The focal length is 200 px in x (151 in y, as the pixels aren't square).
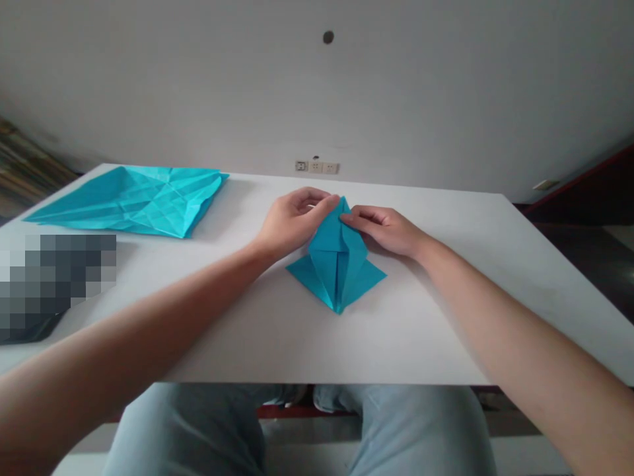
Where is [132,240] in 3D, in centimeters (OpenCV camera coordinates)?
(-26.5, 0.4, 29.5)

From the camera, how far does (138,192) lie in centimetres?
37.0

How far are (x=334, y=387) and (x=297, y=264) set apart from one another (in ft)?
1.951

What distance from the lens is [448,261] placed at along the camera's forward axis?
0.807ft

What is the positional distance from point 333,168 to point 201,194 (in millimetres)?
999

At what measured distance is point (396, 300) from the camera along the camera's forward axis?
0.267 m

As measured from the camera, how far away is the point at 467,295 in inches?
9.07

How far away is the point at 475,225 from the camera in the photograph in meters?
0.393

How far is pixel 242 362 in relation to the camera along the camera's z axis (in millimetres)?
222

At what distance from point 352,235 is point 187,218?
0.862ft

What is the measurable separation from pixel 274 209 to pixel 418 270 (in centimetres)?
23.8

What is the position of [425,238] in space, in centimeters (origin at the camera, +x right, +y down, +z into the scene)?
(14.0, 0.1, 26.3)

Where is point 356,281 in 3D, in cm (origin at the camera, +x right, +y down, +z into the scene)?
(5.3, 7.6, 27.0)

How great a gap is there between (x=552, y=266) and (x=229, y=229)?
533 millimetres

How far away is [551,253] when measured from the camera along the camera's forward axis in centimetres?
35.0

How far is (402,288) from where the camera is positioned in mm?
280

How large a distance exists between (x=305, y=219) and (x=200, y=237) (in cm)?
17.9

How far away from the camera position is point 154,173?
1.311 feet
